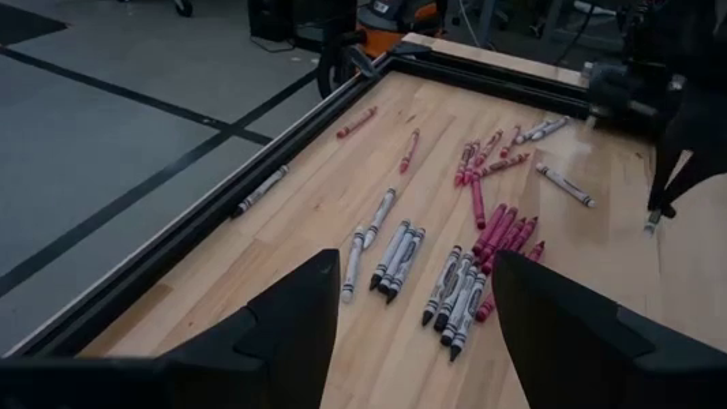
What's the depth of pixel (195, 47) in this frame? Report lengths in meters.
About 2.869 meters from the camera.
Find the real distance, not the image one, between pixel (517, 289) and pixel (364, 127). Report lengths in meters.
About 0.487 meters apart.
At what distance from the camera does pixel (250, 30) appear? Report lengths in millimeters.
Roughly 3127 millimeters.
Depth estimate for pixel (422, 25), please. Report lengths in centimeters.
About 215.0 centimeters.
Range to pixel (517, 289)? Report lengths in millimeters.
91 millimeters or so.
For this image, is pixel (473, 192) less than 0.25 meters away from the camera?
No
